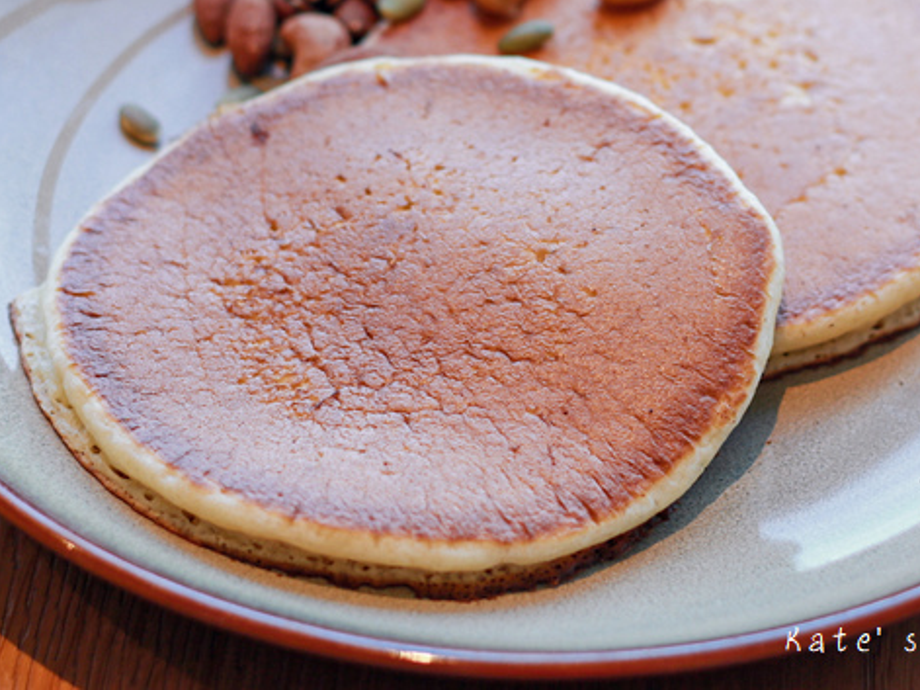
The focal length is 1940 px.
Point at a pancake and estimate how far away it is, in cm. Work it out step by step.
Position in the image: (413, 321)
Opposite edges: (26, 362), (776, 286)
Apparent size = sqrt((776 - 26)^2 + (362 - 286)^2) = 754 px
Actual size: about 11.2 cm
Depth = focal length * actual size / apparent size = 1940 * 11.2 / 754 = 28.8 cm
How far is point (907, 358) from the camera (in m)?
0.31
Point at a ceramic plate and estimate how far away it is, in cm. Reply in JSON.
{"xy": [813, 450], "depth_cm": 29.3}
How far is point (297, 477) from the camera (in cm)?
27.3
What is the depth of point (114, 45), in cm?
34.6
